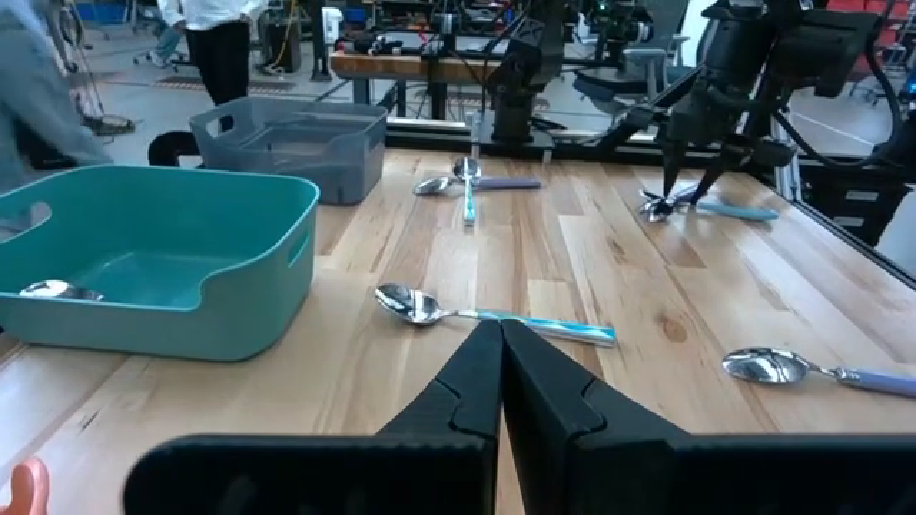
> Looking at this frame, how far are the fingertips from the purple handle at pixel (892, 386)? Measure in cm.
approx 34.3 cm
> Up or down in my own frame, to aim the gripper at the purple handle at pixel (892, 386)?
In the tool frame, pointing straight at the purple handle at pixel (892, 386) requires the gripper to move down.
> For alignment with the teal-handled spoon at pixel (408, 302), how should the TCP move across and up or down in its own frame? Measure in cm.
Move 5.0 cm to the left and 9.0 cm down.
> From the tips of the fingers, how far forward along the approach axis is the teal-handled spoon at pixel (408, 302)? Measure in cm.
21.5 cm.
